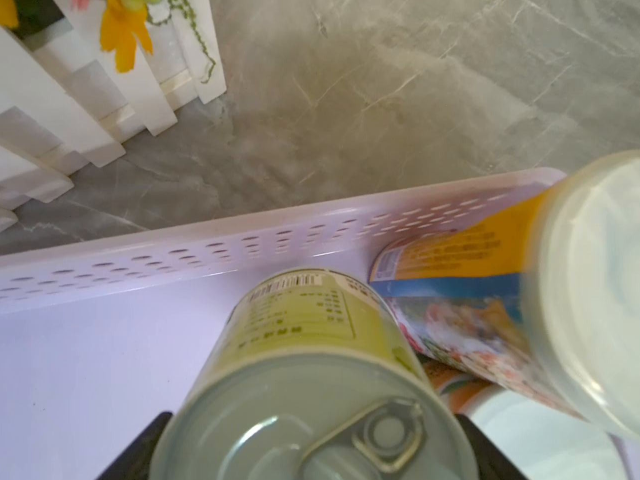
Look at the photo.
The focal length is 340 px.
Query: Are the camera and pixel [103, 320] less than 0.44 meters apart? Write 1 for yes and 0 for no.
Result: 1
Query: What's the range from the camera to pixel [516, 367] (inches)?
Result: Somewhere near 4.1 inches.
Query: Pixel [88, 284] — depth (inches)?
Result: Close to 6.5 inches.
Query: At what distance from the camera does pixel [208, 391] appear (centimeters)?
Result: Estimated at 6.8 centimeters.
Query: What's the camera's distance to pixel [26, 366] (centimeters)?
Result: Maybe 17.9 centimeters.
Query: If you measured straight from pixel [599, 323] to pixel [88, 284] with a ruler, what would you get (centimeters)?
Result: About 20.0 centimeters apart.
